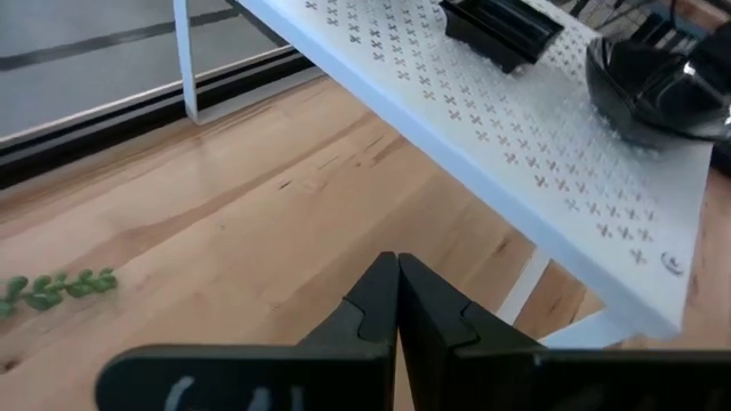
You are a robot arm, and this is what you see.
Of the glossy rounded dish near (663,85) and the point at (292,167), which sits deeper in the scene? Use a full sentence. Of the glossy rounded dish near (663,85) and the point at (292,167), the one with the larger depth is the point at (292,167).
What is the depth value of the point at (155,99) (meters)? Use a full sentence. The estimated depth of the point at (155,99) from the camera is 0.303m.
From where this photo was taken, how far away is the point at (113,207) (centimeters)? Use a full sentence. In camera coordinates, the point at (113,207) has a depth of 25.6cm.
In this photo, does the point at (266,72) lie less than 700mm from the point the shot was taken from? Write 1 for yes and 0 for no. 1
